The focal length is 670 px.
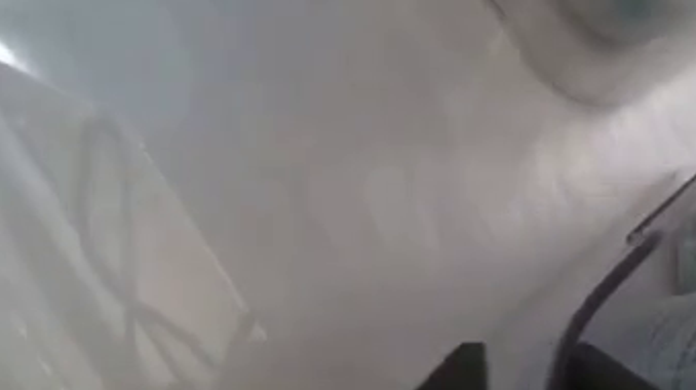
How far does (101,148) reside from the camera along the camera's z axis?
0.206m

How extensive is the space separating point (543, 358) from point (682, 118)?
4.08 inches

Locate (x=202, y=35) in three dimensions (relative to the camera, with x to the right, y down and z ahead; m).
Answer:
(-0.043, -0.048, 0.218)

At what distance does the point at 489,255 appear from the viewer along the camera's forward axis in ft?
0.681

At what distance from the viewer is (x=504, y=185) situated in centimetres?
21.4

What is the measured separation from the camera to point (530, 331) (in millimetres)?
202

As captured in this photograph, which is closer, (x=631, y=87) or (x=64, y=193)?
(x=64, y=193)

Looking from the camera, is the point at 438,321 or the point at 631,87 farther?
the point at 631,87

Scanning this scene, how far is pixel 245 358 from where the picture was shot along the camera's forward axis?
0.634 ft

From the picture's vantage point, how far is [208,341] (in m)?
0.194

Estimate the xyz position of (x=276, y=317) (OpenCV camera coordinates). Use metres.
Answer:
(-0.020, 0.036, 0.197)

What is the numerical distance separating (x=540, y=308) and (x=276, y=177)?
0.092 metres

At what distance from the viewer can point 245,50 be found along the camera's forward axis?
21.8 cm

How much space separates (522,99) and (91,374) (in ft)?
0.508

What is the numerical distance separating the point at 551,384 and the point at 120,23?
6.71 inches

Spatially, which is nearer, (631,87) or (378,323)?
(378,323)

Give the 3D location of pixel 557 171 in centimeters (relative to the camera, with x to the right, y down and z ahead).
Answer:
(7.1, -0.8, 21.8)

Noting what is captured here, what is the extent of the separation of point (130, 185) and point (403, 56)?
0.304 feet

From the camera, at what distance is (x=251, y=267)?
0.657ft

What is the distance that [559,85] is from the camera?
22.6cm

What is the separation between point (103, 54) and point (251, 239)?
6.9 centimetres
